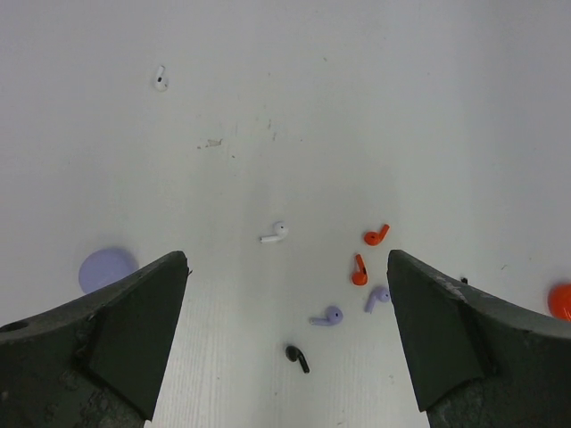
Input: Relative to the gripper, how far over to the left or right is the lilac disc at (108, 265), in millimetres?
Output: 170 mm to the left
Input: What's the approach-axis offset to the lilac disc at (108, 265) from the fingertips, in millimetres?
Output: approx. 92 mm
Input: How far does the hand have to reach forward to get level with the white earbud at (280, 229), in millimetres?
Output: approx. 142 mm
